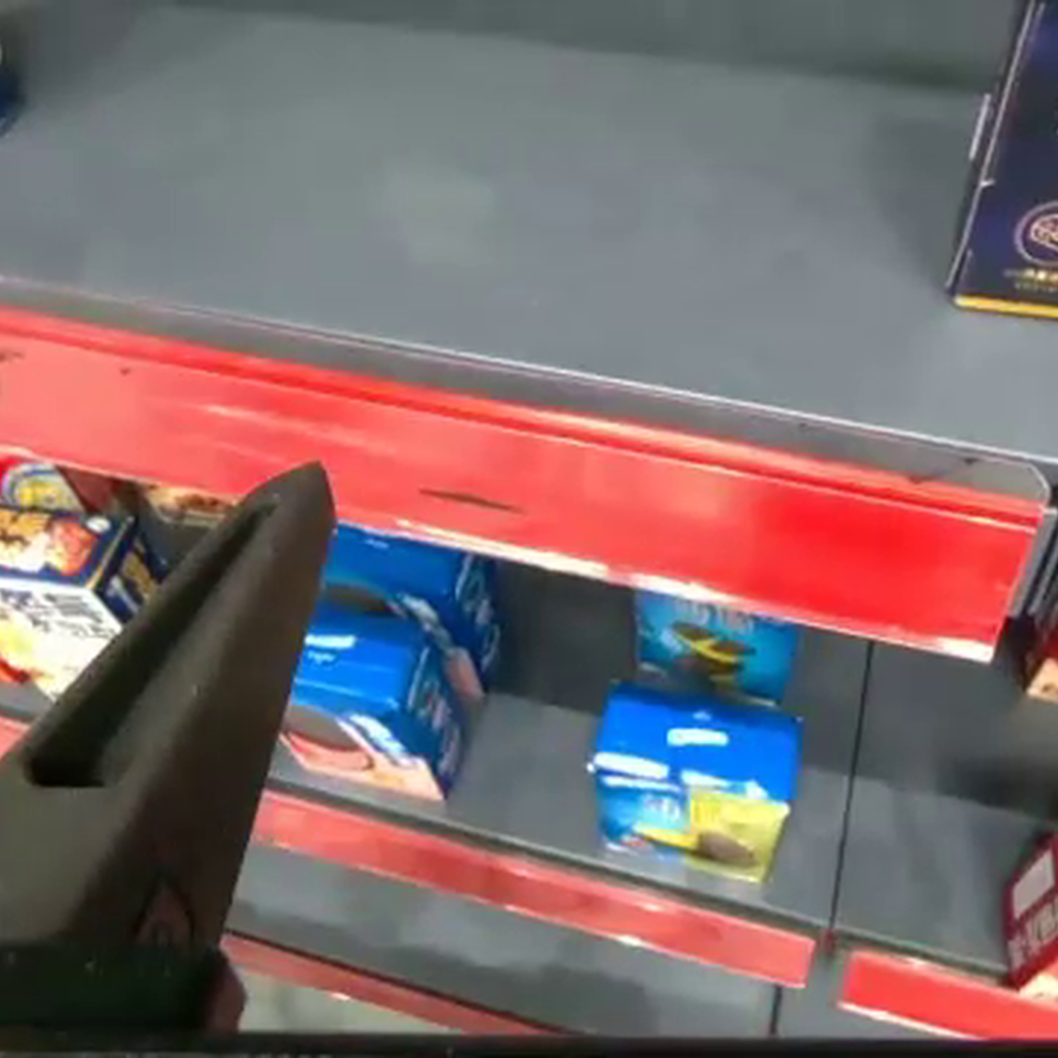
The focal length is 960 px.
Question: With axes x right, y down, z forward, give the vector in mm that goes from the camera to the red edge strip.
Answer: (1, 220, 543)

